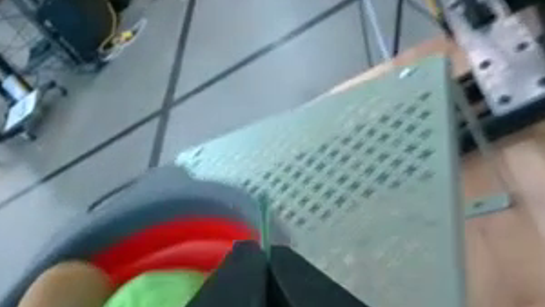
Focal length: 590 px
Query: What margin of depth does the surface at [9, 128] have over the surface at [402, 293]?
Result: Roughly 3.43 m
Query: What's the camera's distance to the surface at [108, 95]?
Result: Roughly 3.53 m
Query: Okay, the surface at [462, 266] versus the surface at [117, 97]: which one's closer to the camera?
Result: The surface at [462, 266]
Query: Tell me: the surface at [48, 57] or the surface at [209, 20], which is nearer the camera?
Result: The surface at [209, 20]
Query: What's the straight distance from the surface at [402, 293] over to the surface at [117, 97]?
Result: Roughly 3.34 m
